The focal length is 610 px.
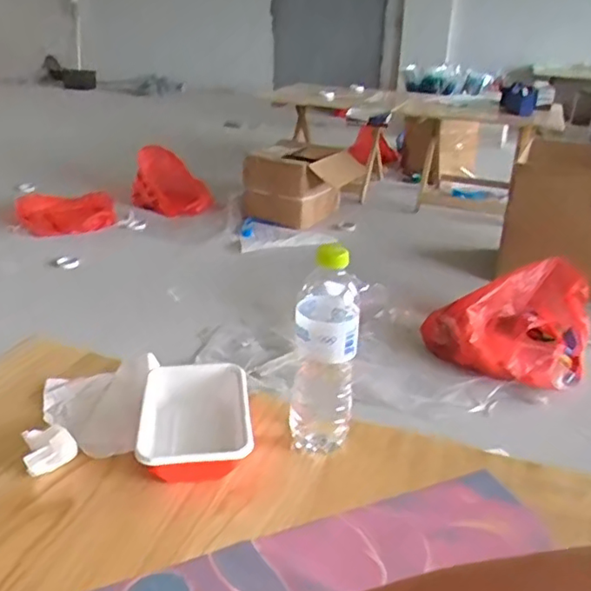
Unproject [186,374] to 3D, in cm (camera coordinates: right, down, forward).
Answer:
(-14.1, 10.2, 79.1)

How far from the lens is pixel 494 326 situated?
1885 millimetres

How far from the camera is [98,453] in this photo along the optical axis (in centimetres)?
68.2

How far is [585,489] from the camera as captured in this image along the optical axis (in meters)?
0.684

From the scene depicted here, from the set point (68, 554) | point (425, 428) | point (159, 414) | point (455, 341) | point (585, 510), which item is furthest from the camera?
point (455, 341)

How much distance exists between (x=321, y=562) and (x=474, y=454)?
0.840 ft

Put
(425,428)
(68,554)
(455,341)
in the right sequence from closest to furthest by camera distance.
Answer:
1. (68,554)
2. (425,428)
3. (455,341)

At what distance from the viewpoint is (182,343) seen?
7.652 ft

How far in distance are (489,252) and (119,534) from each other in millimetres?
2185

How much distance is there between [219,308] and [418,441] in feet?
5.066

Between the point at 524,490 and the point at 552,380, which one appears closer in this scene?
the point at 524,490

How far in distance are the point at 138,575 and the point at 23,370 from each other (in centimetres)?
37.2

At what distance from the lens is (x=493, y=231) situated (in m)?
2.415

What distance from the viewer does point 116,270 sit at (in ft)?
8.755

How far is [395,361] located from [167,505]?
1457 millimetres

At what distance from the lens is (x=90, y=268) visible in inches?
104.47

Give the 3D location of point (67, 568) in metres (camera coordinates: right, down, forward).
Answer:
(-0.204, 0.245, 0.547)

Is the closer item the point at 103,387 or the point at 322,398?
the point at 322,398

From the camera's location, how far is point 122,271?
8.779 ft

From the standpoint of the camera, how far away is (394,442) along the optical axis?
0.746 metres

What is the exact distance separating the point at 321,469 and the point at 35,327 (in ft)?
7.417

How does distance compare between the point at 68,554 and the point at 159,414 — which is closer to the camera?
the point at 68,554

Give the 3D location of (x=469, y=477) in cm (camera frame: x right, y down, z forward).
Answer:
(19.6, 20.5, 68.7)
